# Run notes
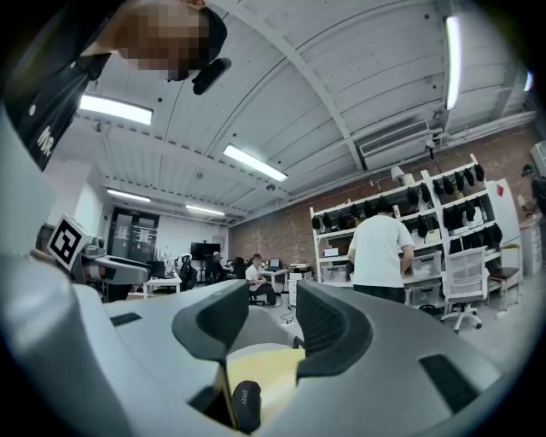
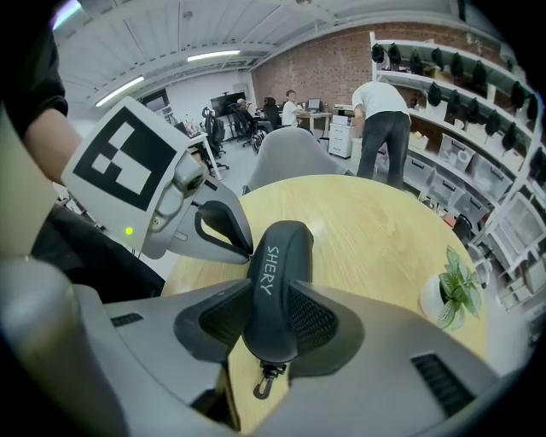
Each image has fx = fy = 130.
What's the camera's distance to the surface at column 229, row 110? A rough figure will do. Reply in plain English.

About 382 cm.

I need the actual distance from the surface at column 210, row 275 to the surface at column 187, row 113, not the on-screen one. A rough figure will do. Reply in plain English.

The distance is about 583 cm.

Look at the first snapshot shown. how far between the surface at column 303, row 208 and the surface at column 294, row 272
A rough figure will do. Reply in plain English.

Best guess: 169 cm.

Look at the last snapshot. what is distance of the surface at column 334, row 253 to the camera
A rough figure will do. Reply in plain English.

About 18 cm.

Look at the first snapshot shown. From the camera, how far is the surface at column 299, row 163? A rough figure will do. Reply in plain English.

Roughly 250 cm.

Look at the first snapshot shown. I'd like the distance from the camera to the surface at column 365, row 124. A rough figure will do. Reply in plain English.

That's 155 cm.

